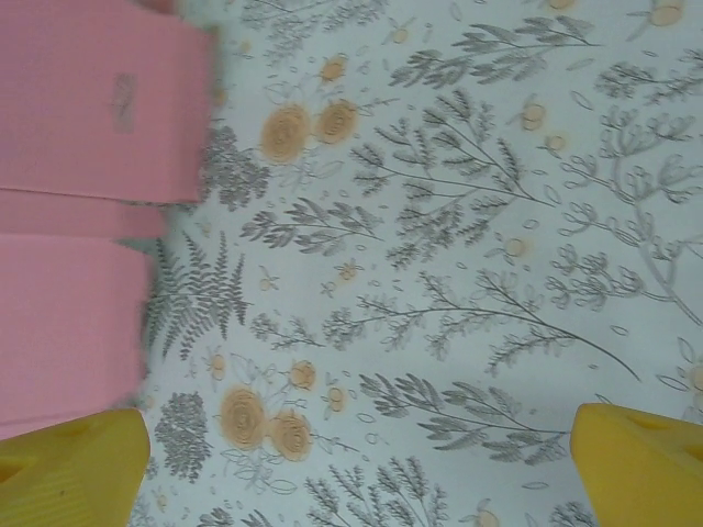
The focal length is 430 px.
Do you have the pink box in sight? Write 1 for yes and 0 for no.
=> 1
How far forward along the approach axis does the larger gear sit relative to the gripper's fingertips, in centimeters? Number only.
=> no larger gear in view
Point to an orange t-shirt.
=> not found
